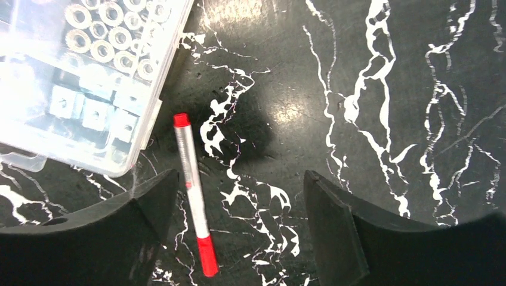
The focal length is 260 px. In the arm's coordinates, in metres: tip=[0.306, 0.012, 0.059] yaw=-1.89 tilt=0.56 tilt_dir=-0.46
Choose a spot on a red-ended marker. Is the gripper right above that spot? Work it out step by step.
Red-ended marker: at (181, 122)
Where the gripper would land: (236, 149)
Gap right in the image: about -0.037 m
Gap up in the image: about 0.023 m
Image right, in the arm's axes = (cos(yaw), sin(yaw)) = (cos(-1.89), sin(-1.89)) = (-0.314, -0.949)
Image up, in the arm's axes = (-sin(yaw), cos(yaw)) = (0.949, -0.314)
Move = gap right * image right + gap up * image up = -0.037 * (-0.314, -0.949) + 0.023 * (0.949, -0.314) = (0.033, 0.028) m
Goal = tip + move = (0.306, 0.012) + (0.033, 0.028) = (0.339, 0.040) m
Length of the move = sqrt(0.033^2 + 0.028^2) = 0.043 m
Lined up (within 0.02 m)? 0.043 >= 0.02, so no
